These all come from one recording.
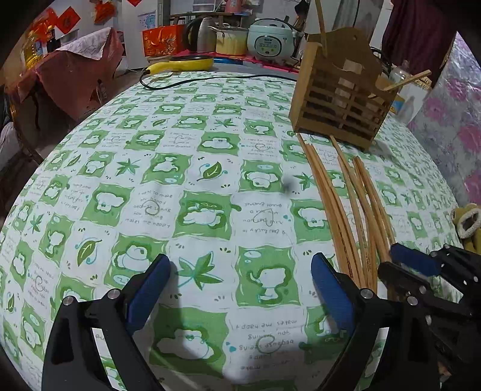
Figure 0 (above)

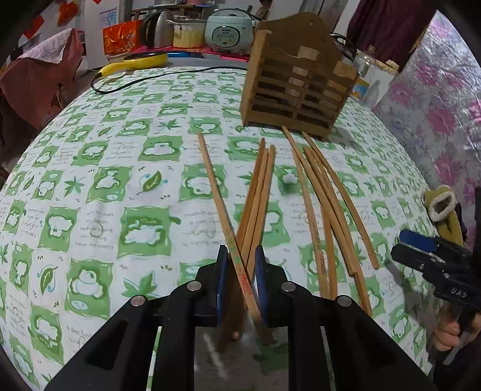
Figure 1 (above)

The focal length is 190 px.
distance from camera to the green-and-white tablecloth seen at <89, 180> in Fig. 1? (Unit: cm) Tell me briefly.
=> 13.6 cm, roughly.
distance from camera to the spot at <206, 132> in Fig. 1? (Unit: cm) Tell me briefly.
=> Estimated at 21.2 cm.
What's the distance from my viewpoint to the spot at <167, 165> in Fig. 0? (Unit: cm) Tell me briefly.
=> Depth: 17.0 cm.
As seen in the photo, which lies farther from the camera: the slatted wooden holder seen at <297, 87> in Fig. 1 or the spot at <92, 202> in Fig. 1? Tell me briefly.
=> The slatted wooden holder seen at <297, 87> in Fig. 1, I'd say.
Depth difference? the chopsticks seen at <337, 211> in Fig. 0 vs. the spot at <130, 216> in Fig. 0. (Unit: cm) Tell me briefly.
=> Depth difference is 3.2 cm.
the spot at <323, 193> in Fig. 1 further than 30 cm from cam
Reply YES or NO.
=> NO
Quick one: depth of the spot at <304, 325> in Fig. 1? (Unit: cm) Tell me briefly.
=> The spot at <304, 325> in Fig. 1 sits about 5.2 cm away.
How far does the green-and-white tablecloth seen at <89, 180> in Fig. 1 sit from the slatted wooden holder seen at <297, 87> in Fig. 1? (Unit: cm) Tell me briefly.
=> Around 26.8 cm, point to point.
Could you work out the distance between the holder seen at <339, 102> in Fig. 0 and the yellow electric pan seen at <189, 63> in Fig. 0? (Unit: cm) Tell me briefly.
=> Straight line: 46.3 cm.
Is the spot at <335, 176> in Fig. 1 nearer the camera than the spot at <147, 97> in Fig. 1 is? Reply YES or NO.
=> YES
